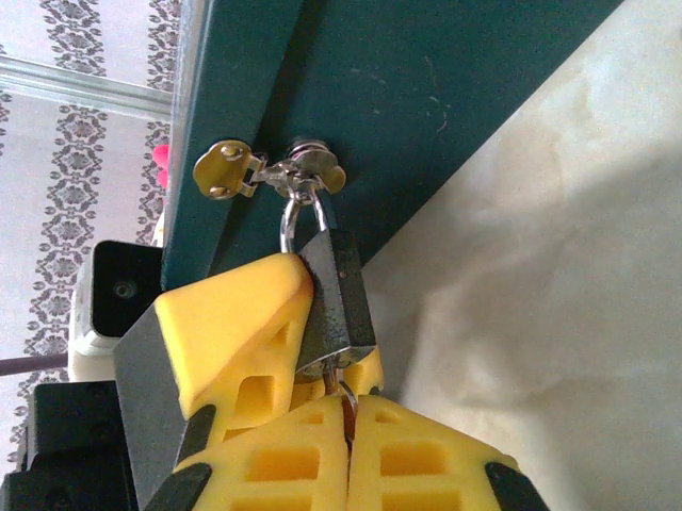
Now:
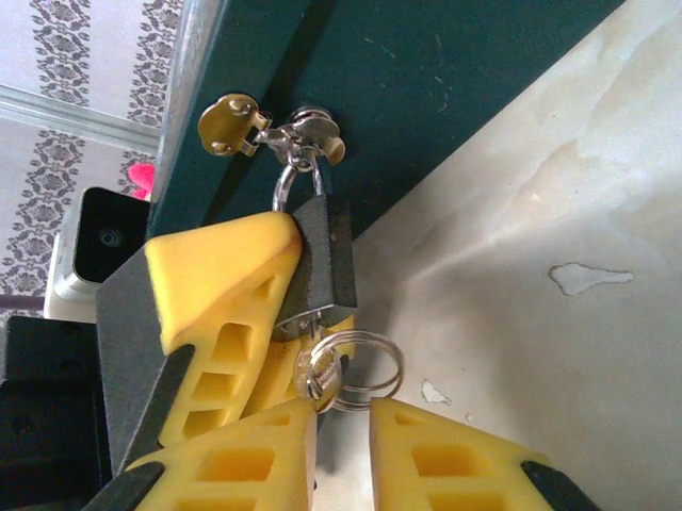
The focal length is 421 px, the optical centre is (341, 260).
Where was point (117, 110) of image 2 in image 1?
[137, 78]
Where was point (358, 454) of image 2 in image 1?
out of view
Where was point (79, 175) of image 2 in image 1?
[104, 151]
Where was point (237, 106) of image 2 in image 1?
moved
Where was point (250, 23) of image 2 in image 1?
moved
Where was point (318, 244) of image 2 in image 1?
moved
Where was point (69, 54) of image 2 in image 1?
[79, 21]
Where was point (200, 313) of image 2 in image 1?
moved
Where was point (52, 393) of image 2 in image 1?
moved
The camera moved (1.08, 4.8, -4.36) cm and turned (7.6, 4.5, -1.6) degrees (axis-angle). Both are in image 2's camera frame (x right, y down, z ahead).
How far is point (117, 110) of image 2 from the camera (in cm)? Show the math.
Same point in image 1: (137, 78)
Lens distortion: small
With the camera's turn undone = (137, 78) rotated by (-7.6, -4.5, 1.6) degrees = (110, 129)
Shift in y = 129 - 110 = 19 px
Pixels from centre = 129 - 260 = -131 px
Depth = (focal length * move down - pixels from centre * move ahead) / shift = (421 * 4.8 - (-131) * (-4.36)) / 19 = (2020.8 - 571.16) / 19 = 1449.64 / 19 = 76.3 cm
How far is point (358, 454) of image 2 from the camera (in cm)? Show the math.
Same point in image 1: out of view, so can't triangulate
Depth ~ 14.5 cm
